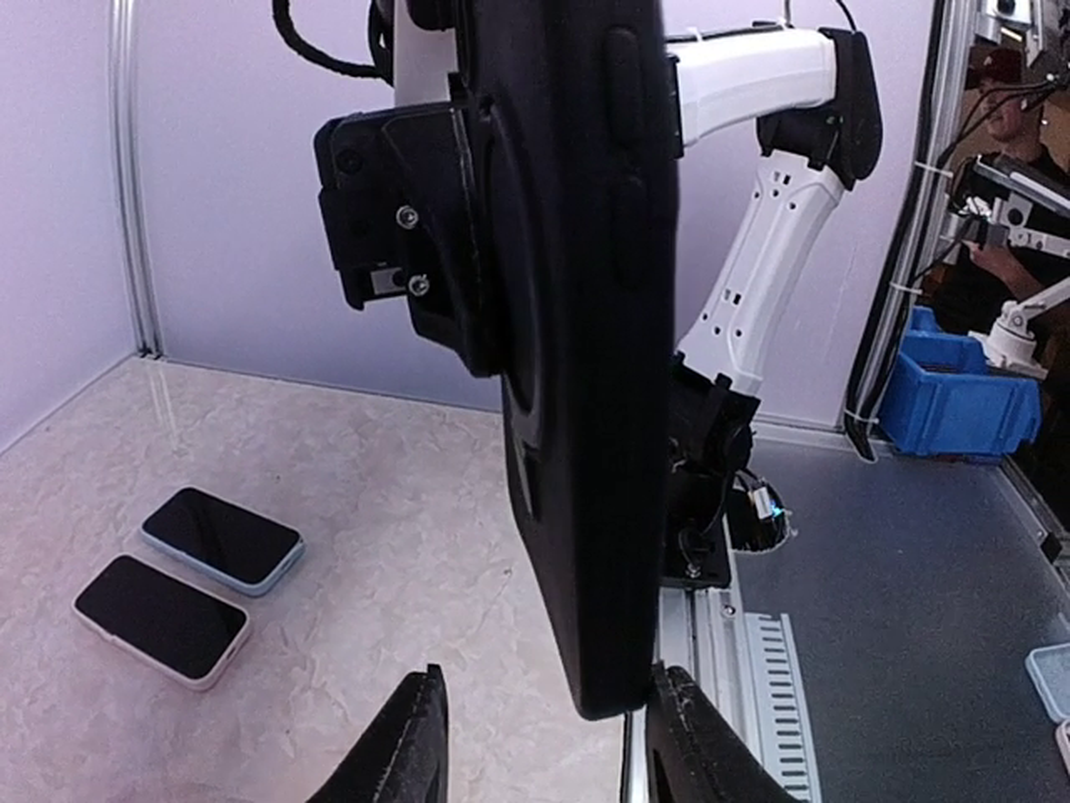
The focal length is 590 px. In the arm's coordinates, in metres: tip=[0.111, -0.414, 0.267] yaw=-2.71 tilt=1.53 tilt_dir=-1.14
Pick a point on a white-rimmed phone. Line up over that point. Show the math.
White-rimmed phone: pixel (169, 623)
Spot straight below the gripper: (544, 694)
Error right in the picture ≈ -0.253 m
Error up in the picture ≈ 0.178 m
Picture right, in the arm's axes = (cos(yaw), sin(yaw)) = (cos(-2.71), sin(-2.71)) = (-0.908, -0.418)
Picture up, in the arm's axes = (-sin(yaw), cos(yaw)) = (0.418, -0.908)
Move = error right · picture right + error up · picture up = -0.253 · (-0.908, -0.418) + 0.178 · (0.418, -0.908) = (0.304, -0.056) m
Goal = tip + move = (0.111, -0.414) + (0.304, -0.056) = (0.415, -0.470) m
Length of the move = √(0.304² + (-0.056)²) = 0.309 m
Lined up before the move (within 0.02 m)? 0.309 ≥ 0.02, so no
